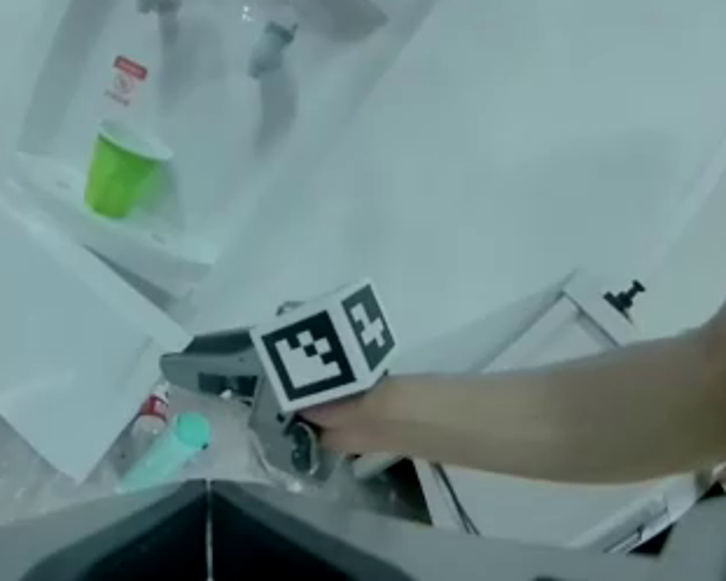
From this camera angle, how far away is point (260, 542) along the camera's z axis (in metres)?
0.073

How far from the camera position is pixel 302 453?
0.278 meters

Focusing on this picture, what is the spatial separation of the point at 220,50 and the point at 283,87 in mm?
69

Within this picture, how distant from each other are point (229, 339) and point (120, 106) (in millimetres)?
263

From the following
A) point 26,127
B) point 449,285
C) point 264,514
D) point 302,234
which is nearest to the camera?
point 264,514

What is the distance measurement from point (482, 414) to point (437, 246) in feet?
1.891

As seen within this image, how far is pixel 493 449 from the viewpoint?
233 millimetres

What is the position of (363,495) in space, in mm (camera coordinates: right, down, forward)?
(35, 599, 983)

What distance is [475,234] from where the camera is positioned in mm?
791

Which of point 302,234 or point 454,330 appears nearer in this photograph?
point 302,234

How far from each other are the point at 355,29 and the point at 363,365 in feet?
0.940

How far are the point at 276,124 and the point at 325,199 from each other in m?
0.344

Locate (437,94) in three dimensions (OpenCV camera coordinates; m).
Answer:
(0.151, -0.345, 0.630)

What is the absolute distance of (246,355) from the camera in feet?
0.874

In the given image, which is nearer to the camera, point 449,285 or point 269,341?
point 269,341

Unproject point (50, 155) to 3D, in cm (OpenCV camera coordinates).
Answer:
(-30.8, -15.5, 25.6)

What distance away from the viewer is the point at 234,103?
0.304m

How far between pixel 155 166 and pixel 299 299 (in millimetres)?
519

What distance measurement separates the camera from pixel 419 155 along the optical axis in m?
0.676

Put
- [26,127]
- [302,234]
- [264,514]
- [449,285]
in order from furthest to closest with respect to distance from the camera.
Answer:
1. [449,285]
2. [302,234]
3. [26,127]
4. [264,514]

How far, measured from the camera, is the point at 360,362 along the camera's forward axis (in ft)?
0.755

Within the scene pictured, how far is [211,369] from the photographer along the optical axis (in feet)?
0.873

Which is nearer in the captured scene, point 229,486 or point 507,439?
point 229,486
